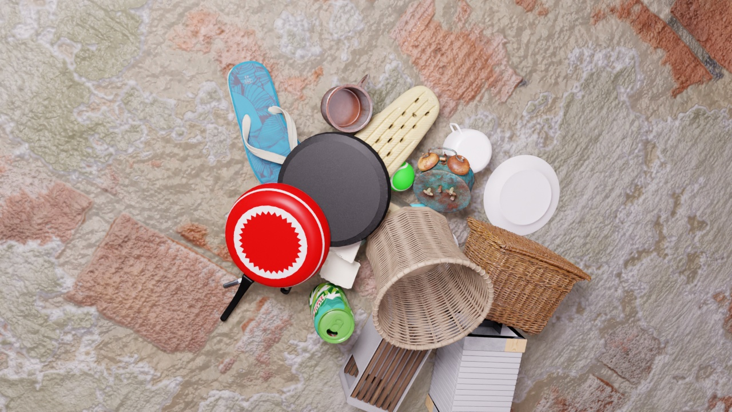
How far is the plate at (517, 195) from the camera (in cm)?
120.0
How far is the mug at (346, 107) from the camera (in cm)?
103.5
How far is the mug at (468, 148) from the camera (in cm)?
112.0
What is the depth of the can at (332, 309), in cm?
109.8
